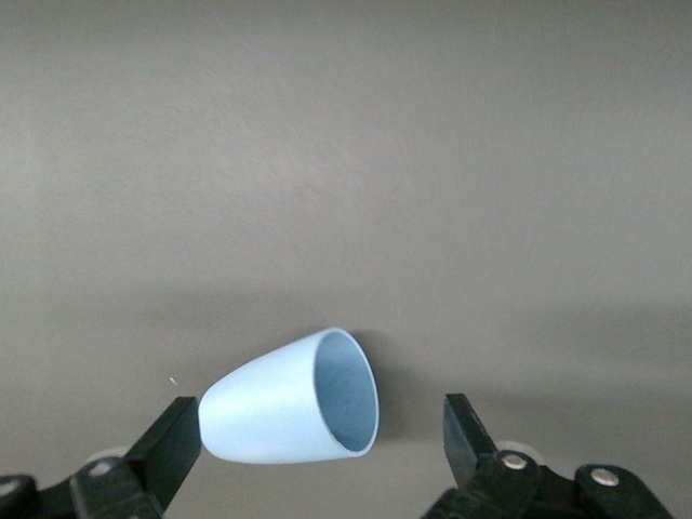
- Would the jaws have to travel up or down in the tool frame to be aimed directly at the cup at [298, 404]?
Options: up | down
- down
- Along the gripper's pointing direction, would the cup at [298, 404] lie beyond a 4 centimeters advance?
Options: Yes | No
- Yes
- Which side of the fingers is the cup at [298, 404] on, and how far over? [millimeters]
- 18 millimeters to the left
